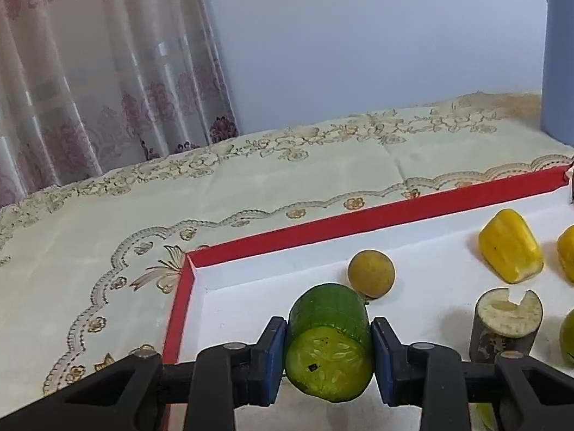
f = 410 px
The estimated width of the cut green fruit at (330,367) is 0.028 m.
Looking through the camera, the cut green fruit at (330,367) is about 0.123 m away.
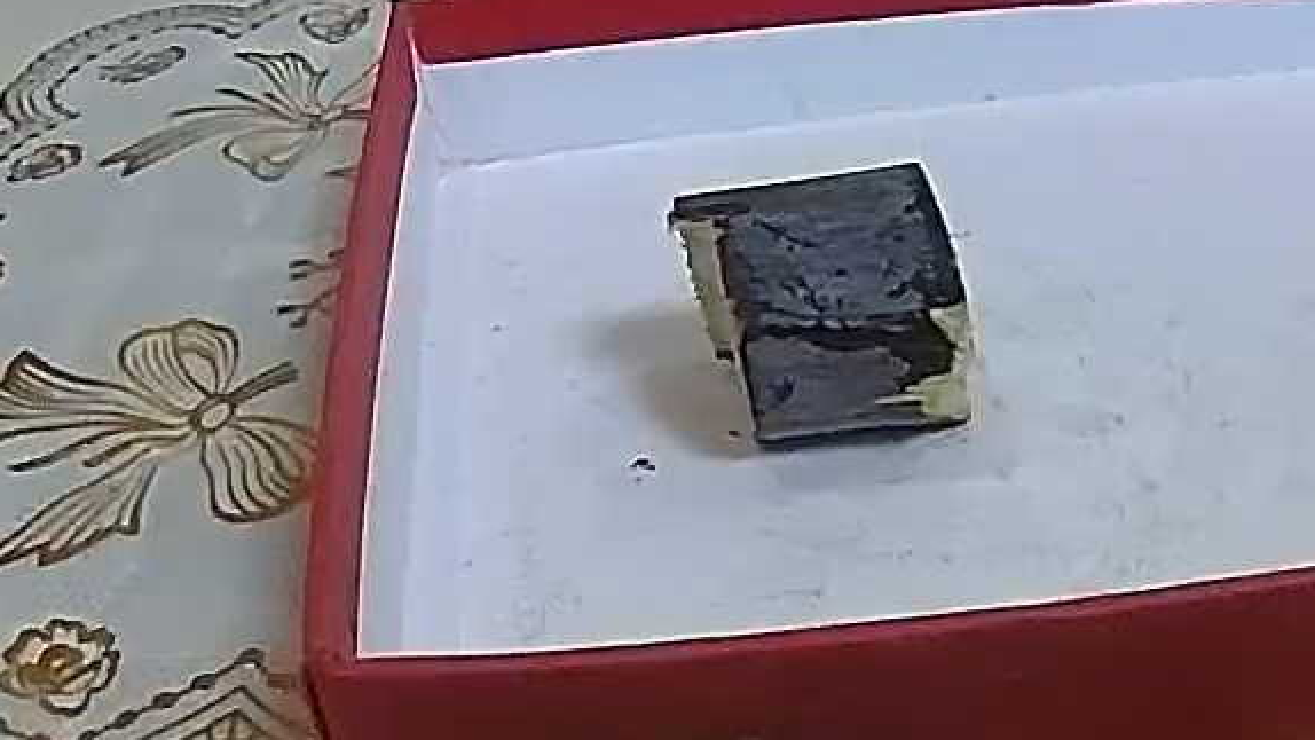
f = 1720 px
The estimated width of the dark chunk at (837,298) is 0.032 m.
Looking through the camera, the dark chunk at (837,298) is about 0.212 m away.
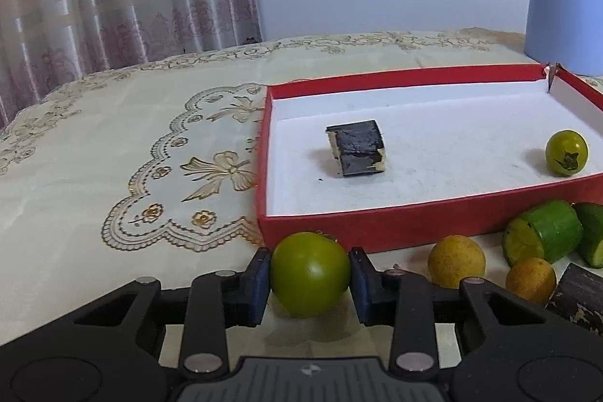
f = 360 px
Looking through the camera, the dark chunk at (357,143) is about 0.227 m away.
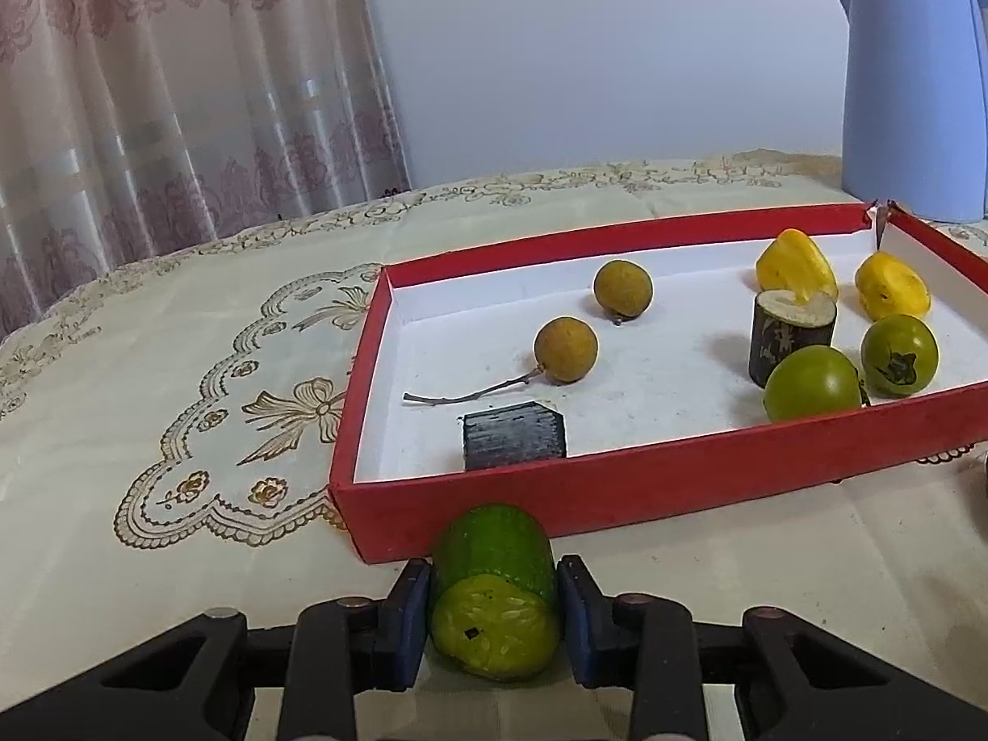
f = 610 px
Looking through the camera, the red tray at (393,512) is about 0.173 m away.
